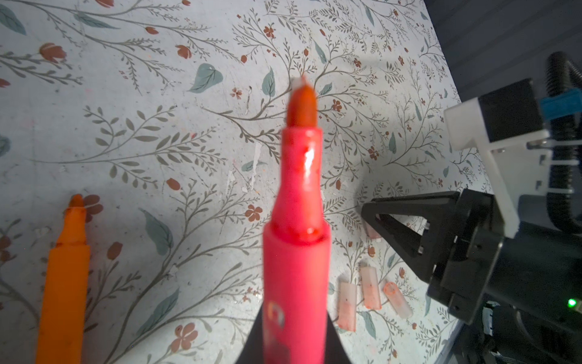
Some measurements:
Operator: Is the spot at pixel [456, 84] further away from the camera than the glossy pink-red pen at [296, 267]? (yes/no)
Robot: Yes.
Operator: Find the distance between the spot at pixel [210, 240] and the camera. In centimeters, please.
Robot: Approx. 15.0 cm.
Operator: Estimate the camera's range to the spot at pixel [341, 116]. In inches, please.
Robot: Approx. 9.9 in.
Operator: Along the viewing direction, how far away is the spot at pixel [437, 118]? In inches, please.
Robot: Approx. 15.2 in.
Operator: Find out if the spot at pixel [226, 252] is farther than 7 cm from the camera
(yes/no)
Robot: Yes.
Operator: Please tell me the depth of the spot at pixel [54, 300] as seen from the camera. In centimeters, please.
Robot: Approx. 10.0 cm.
